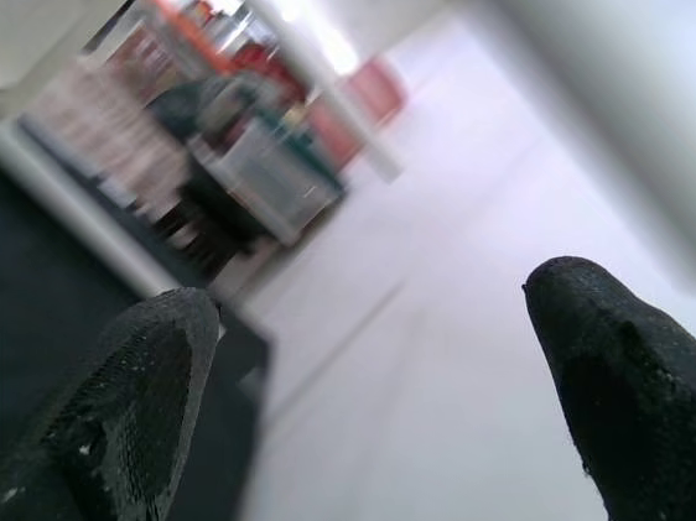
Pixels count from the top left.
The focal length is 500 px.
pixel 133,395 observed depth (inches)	3
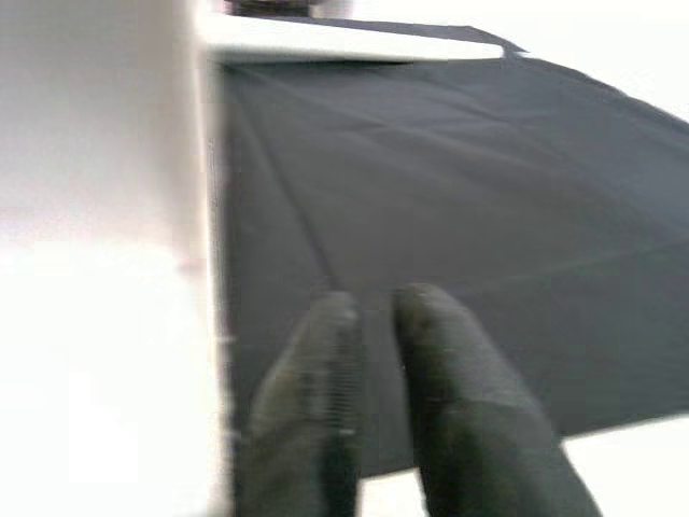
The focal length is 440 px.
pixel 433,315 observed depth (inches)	3
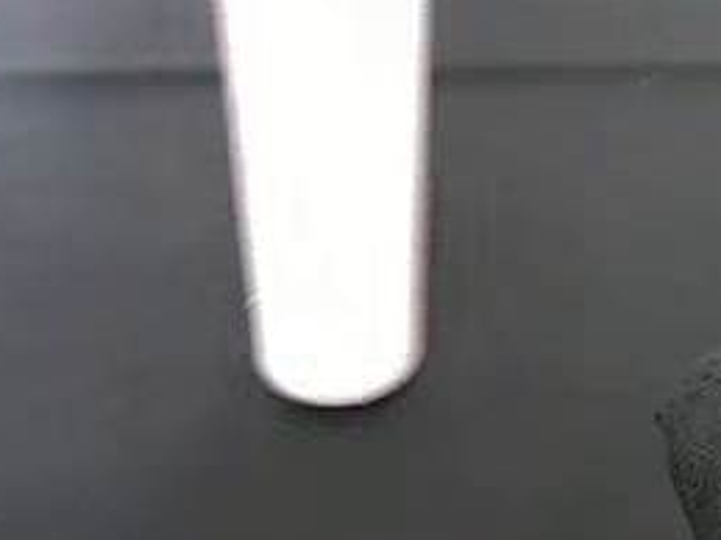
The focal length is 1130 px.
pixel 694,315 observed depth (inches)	11
